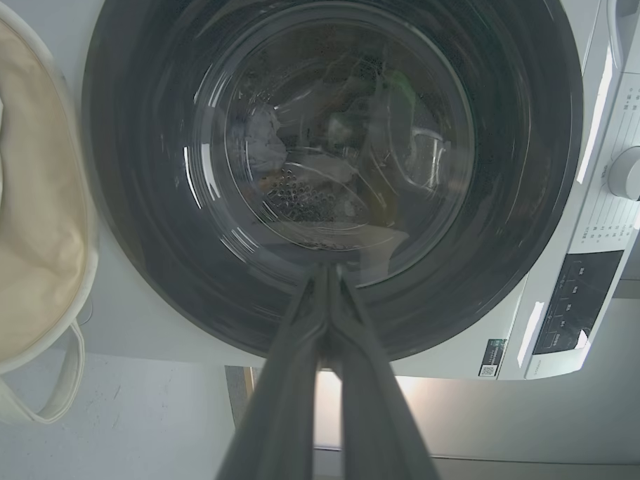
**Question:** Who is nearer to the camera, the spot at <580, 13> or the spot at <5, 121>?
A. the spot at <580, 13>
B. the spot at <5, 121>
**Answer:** A. the spot at <580, 13>

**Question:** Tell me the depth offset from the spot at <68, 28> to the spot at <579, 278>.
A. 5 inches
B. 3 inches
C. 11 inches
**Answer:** B. 3 inches

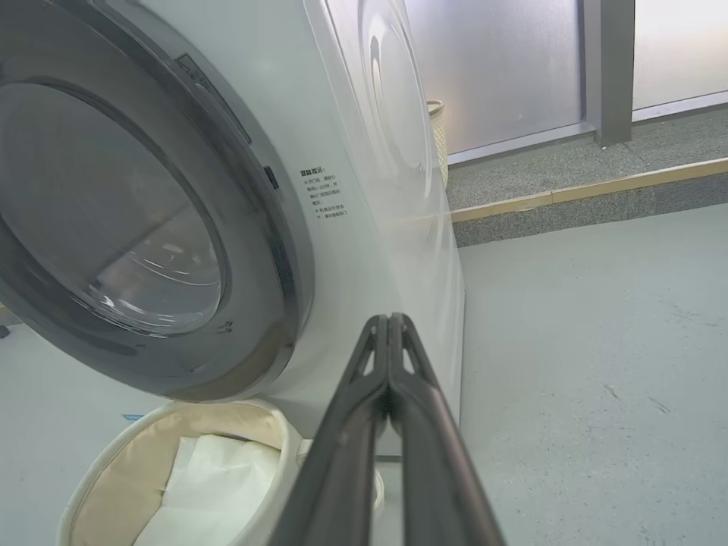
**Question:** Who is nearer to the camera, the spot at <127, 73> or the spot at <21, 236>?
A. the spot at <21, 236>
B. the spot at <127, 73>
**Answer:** B. the spot at <127, 73>

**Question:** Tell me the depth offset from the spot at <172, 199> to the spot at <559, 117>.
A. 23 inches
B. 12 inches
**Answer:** A. 23 inches

